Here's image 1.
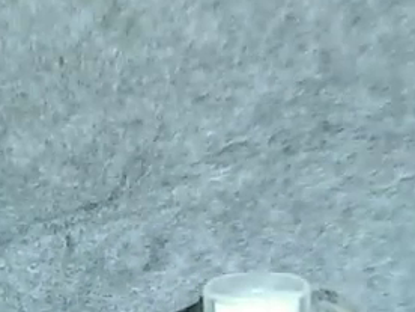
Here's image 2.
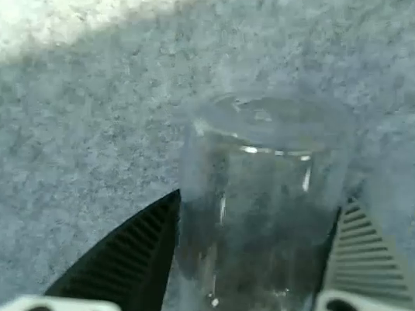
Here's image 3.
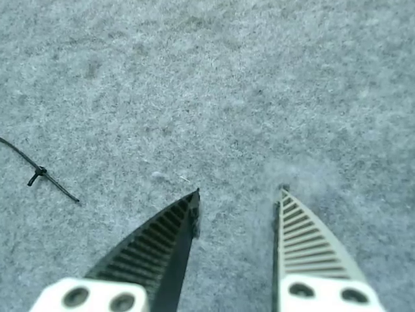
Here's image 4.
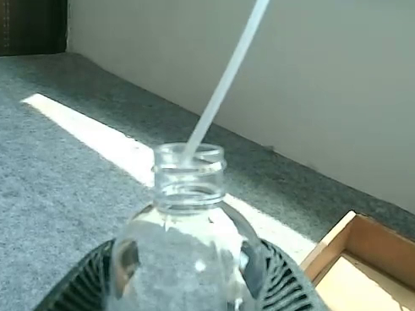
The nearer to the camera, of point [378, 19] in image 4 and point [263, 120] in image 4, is point [378, 19] in image 4.
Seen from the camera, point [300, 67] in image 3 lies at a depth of 157 millimetres.
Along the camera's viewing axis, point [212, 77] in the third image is 169 millimetres out.
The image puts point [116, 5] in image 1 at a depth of 218 millimetres.
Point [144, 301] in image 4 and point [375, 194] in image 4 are 424 millimetres apart.
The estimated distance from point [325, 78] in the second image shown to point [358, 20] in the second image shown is 17 millimetres.
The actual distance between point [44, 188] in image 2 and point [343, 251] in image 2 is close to 98 millimetres.
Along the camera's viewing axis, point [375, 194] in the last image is 462 millimetres out.
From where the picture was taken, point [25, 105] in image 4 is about 508 millimetres away.
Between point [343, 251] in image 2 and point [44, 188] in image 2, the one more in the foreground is point [343, 251] in image 2.
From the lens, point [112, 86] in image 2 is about 104 millimetres away.
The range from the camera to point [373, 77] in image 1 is 204 millimetres.
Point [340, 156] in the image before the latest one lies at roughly 147 millimetres from the camera.
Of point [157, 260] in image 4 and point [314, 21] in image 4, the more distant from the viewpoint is point [314, 21] in image 4.
